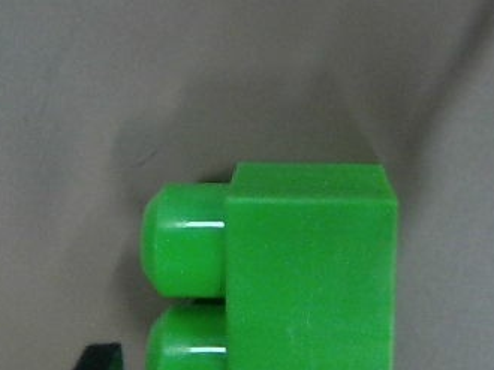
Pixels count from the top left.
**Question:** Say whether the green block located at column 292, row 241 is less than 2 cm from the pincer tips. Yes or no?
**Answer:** no

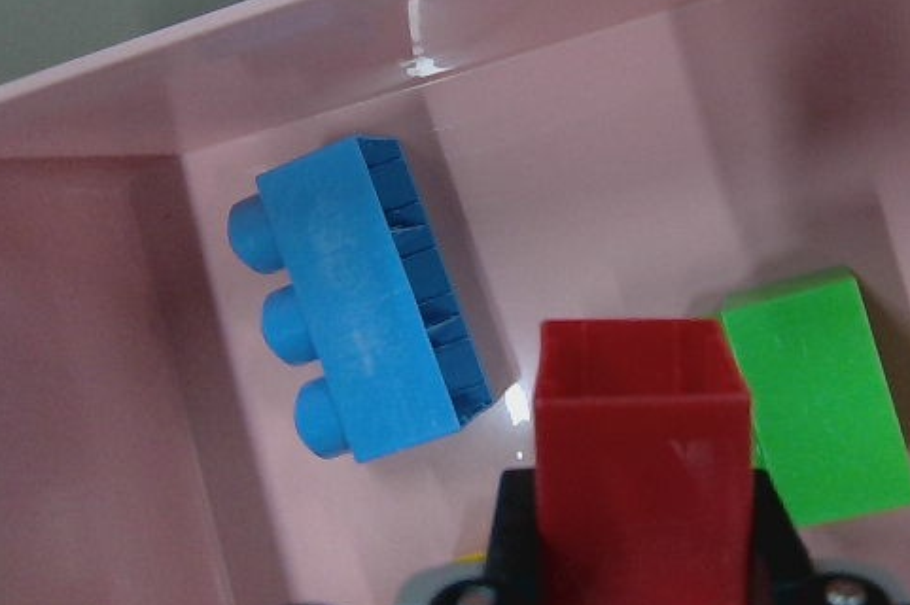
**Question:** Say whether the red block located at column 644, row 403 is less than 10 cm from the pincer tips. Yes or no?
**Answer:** yes

